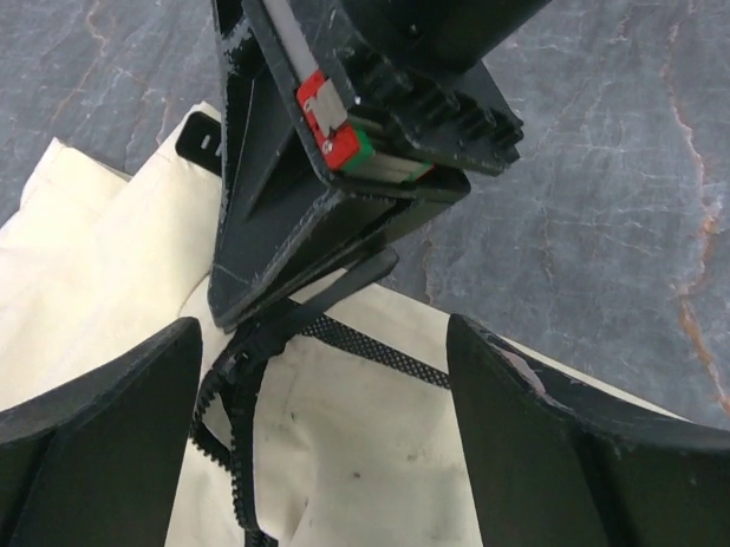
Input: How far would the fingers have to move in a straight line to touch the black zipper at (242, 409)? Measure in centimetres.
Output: Roughly 4.5 centimetres
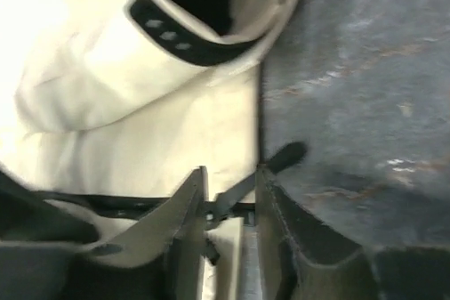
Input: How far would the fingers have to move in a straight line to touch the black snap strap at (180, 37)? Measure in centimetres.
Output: Roughly 5.5 centimetres
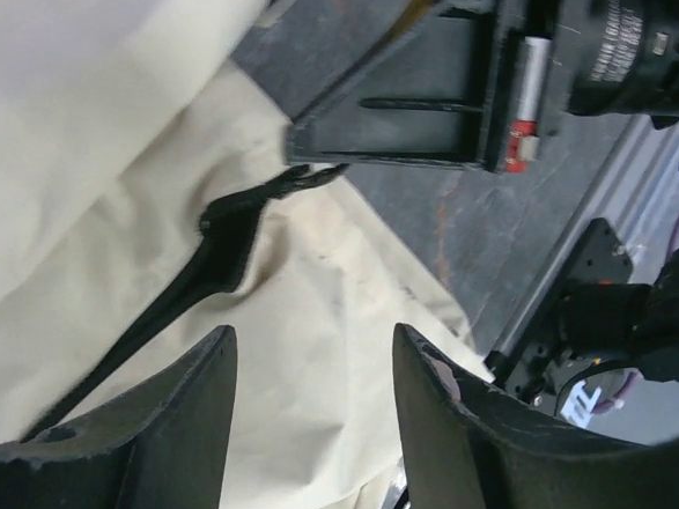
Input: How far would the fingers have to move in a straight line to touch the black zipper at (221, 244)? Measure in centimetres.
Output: Roughly 11.0 centimetres
